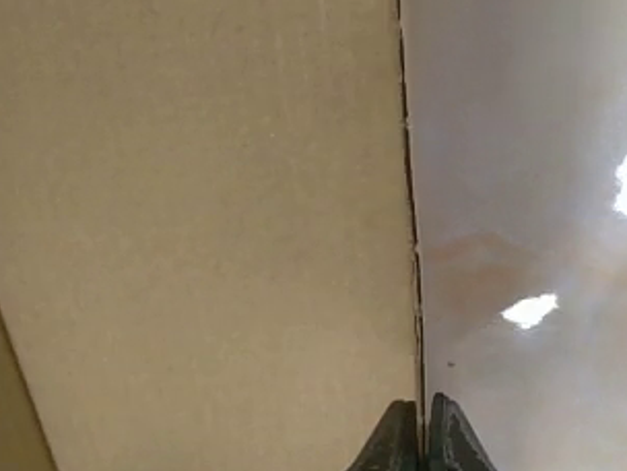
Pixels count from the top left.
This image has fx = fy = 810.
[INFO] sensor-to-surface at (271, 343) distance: 166 millimeters.
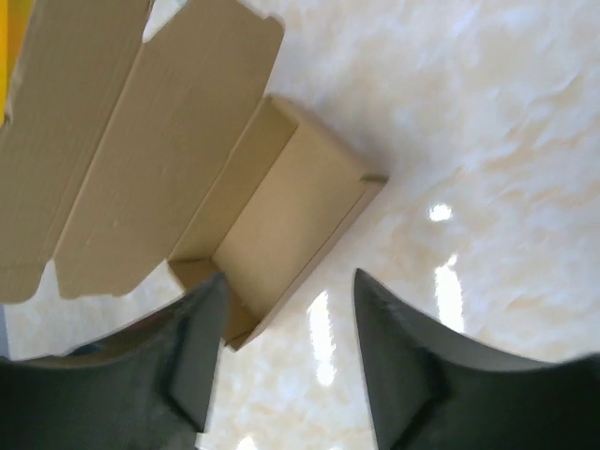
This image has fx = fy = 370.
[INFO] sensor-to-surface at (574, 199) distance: 215 millimeters.
